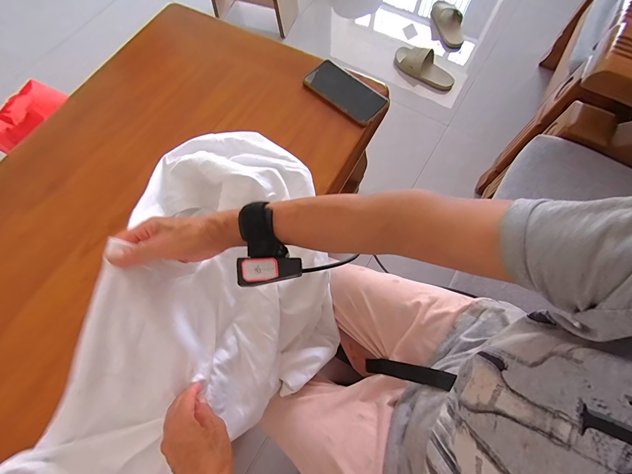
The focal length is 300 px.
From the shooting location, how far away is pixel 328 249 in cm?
32.0

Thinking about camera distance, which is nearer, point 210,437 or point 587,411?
point 587,411

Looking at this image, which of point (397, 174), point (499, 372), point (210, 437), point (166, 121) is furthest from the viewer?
point (397, 174)

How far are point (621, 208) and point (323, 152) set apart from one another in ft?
1.48

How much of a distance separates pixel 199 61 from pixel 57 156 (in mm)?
327

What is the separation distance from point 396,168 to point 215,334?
3.358 feet

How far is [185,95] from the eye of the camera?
618mm

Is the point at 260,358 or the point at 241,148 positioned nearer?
the point at 260,358

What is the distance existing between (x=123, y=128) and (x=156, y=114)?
0.229 feet

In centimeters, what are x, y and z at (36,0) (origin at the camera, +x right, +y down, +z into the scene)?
(-118.5, -100.1, 129.1)

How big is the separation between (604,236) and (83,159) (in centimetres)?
74.3

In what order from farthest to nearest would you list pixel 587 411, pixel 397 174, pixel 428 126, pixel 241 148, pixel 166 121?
1. pixel 397 174
2. pixel 428 126
3. pixel 166 121
4. pixel 241 148
5. pixel 587 411

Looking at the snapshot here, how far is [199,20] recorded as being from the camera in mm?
642

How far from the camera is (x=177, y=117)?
2.017ft

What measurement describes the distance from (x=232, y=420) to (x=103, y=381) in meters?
0.17

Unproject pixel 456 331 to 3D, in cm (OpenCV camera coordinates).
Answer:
(20.4, 13.7, 44.2)

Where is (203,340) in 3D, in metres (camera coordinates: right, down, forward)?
(-0.157, 0.144, 0.425)

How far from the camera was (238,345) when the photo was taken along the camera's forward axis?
0.44 metres

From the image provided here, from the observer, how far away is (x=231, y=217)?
1.048ft

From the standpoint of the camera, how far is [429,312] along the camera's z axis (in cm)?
46.2

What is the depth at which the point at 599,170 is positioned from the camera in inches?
21.72

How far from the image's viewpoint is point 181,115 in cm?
61.7
